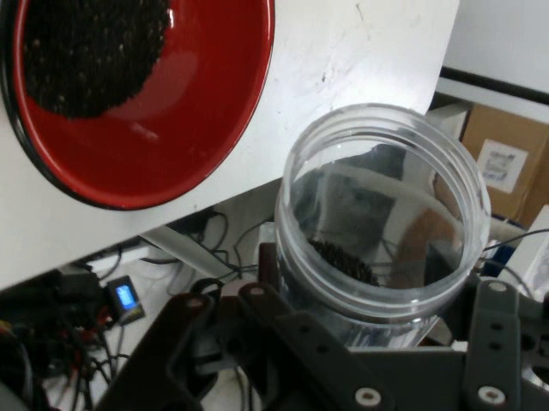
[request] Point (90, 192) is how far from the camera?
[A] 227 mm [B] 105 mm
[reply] A
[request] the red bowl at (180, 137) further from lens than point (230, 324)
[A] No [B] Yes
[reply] B
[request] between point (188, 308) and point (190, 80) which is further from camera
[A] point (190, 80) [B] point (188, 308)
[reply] A
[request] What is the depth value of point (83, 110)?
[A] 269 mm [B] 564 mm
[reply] A
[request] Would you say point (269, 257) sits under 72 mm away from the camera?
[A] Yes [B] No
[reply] B
